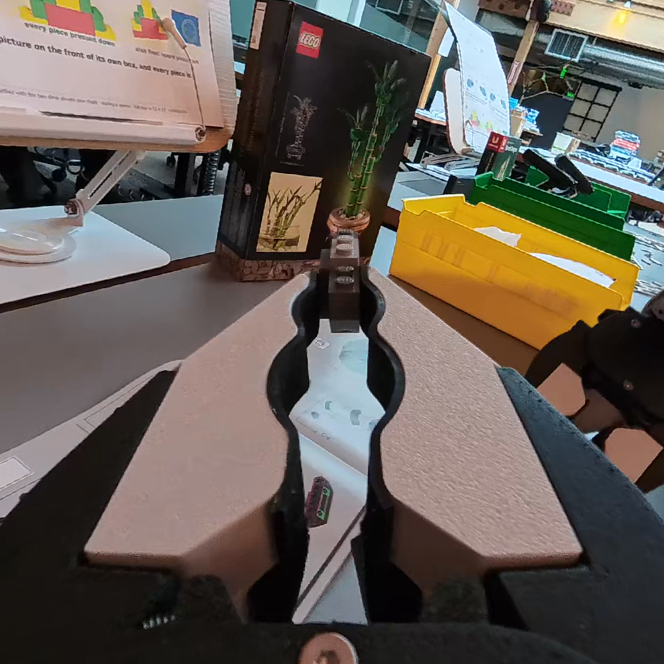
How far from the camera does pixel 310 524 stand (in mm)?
274

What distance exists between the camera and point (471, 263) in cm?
60.0

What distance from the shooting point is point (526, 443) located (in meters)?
0.08

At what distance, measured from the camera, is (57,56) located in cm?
34.4

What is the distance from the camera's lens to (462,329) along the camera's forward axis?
1.924ft

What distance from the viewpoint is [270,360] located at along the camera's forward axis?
0.10 metres

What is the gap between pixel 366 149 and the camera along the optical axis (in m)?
0.54

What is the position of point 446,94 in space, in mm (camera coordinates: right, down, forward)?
(314, -649, 1331)

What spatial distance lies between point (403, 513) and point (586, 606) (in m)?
0.02

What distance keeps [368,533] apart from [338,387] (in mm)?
145

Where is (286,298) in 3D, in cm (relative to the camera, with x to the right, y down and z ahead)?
(-1.1, -0.8, 11.7)

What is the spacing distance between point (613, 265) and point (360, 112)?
16.72 inches

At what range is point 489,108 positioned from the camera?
1.48 meters

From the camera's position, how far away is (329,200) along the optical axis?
0.55 m

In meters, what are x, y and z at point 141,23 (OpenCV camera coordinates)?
(-0.153, -0.249, 0.397)
